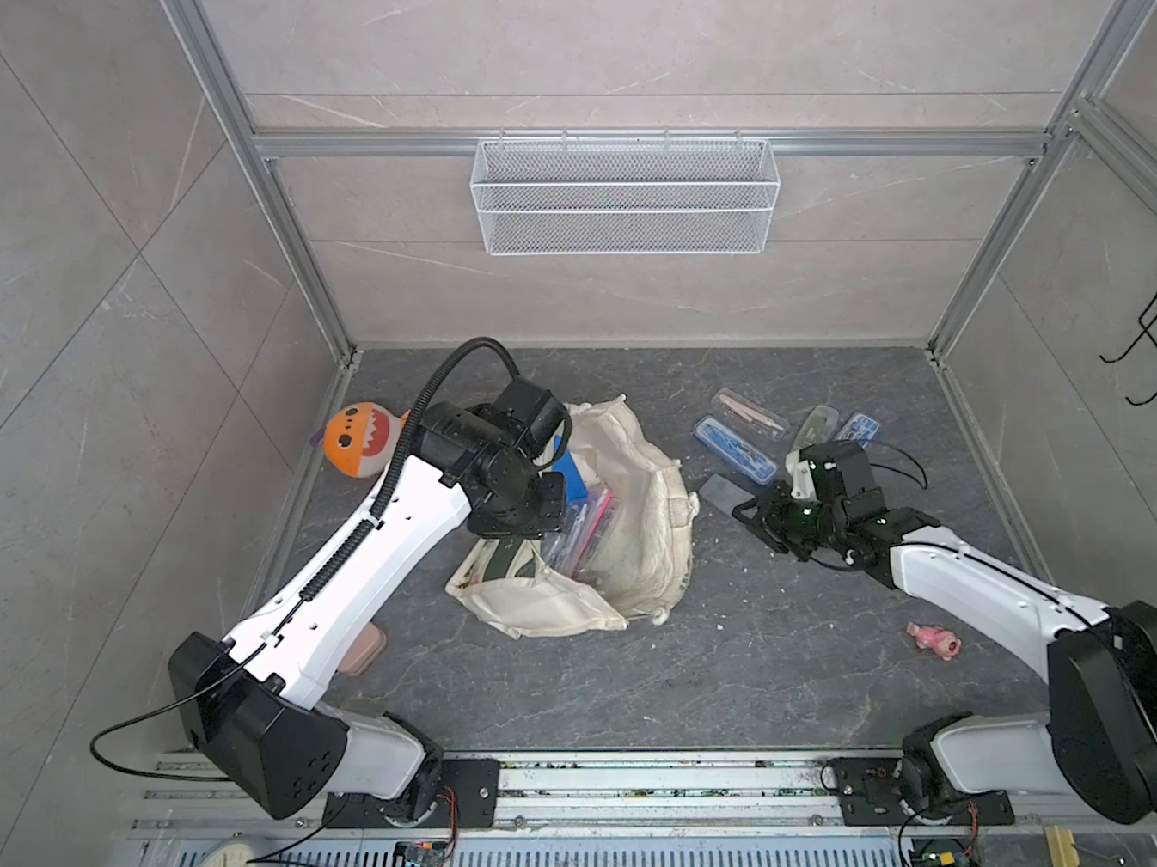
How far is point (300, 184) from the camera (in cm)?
100.5
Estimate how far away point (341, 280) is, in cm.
115.4
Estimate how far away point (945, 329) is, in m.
1.224
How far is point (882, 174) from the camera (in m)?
0.993
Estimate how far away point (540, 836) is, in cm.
72.4
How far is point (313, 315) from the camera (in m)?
1.167
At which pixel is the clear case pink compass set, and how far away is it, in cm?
(757, 415), 111.6 cm
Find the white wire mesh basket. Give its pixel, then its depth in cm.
(528, 204), 102.4 cm
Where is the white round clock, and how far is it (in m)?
(230, 856), 0.678 m
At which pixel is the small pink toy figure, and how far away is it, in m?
(937, 640), 0.842 m
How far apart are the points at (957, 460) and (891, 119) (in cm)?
56.8
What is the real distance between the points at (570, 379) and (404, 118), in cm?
51.0
